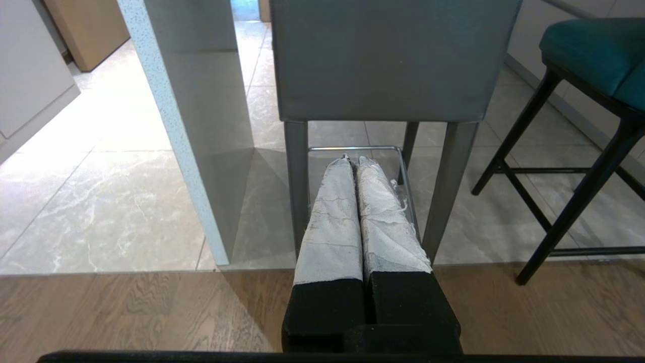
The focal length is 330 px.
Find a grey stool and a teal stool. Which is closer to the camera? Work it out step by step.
Grey stool: at (384, 59), depth ≈ 51.6 cm
Teal stool: at (592, 48), depth ≈ 69.2 cm
Depths: 51.6 < 69.2
Closer to the camera: grey stool
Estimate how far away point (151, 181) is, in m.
1.246
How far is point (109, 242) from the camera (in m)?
1.034
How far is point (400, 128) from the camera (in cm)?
152.6
